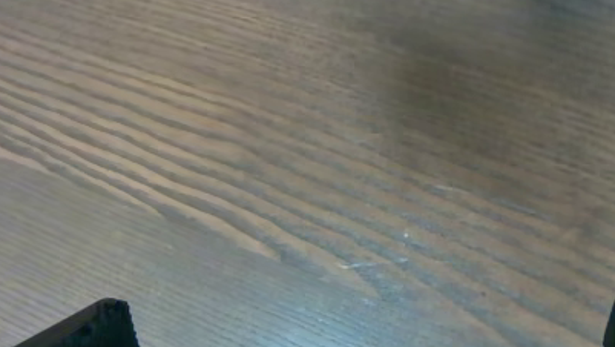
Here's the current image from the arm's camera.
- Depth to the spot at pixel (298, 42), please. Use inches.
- ~12.1in
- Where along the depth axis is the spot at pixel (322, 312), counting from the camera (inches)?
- ~11.0in
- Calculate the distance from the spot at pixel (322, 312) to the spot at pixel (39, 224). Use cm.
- ~18.4cm
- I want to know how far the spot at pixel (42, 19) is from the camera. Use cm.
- ~34.8cm
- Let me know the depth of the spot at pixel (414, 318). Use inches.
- ~10.6in
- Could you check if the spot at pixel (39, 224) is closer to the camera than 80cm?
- yes
